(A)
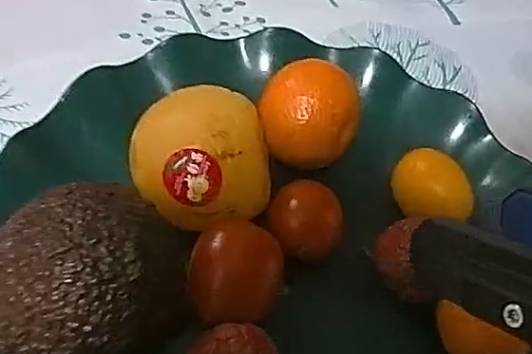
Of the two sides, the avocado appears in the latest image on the left.
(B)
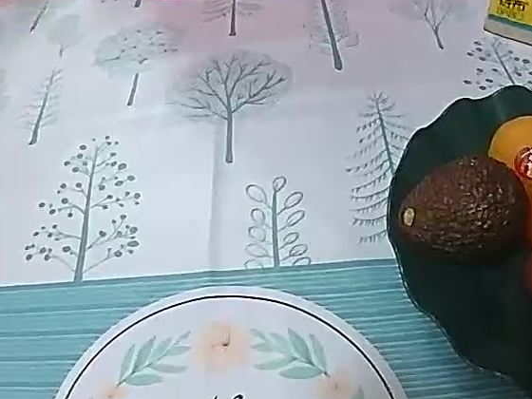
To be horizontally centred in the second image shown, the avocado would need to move left.
